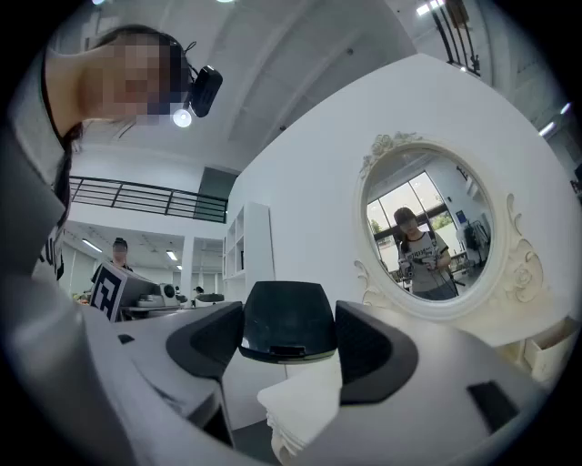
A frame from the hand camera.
(1) If I'm looking through this camera, how far away is the surface at 398,170, in metres? Answer in a sentence.
Solution: The camera is 0.439 meters from the surface at 398,170.
(2) Looking at this photo, what's the depth of the black makeup case near 286,322, in metres? Tell me briefly.
Solution: Maybe 0.091 meters.
(3) For this image, determine the depth of the surface at 251,254. (Unit: metres) Answer in a sentence.
Solution: Its depth is about 1.057 meters.
(4) the depth at the surface at 231,271, in metres? Tell me briefly.
Solution: About 1.408 meters.
(5) Estimate how far from the lens the surface at 382,148 is. (Unit: metres) Tell me briefly.
Solution: Looks like 0.443 meters.
(6) Distance from the black makeup case near 286,322 to the surface at 382,148, in metres? Tell me briefly.
Solution: roughly 0.647 meters
(7) How far from the surface at 317,195 is the surface at 398,170, in metres? Answer in a sentence.
Solution: It's about 0.454 meters.
(8) Tell me the distance from the viewpoint to the surface at 290,198. (Unit: metres) Tell me briefly.
Solution: 1.053 meters or so.
